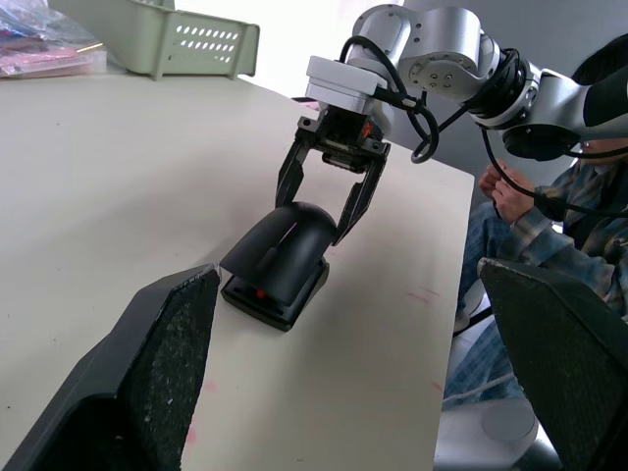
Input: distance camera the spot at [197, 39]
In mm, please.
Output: Its depth is about 692 millimetres.
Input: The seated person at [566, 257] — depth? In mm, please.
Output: Around 831 millimetres.
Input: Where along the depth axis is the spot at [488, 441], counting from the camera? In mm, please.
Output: About 414 millimetres from the camera.
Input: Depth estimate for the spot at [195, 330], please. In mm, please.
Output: Its depth is about 84 millimetres.
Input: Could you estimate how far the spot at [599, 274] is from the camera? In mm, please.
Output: The spot at [599, 274] sits about 803 millimetres away.
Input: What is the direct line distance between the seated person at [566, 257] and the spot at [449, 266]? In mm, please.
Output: Around 578 millimetres, point to point.
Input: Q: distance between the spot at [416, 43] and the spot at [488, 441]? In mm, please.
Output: Around 402 millimetres, point to point.
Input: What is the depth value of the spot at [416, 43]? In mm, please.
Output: I'd say 316 millimetres.
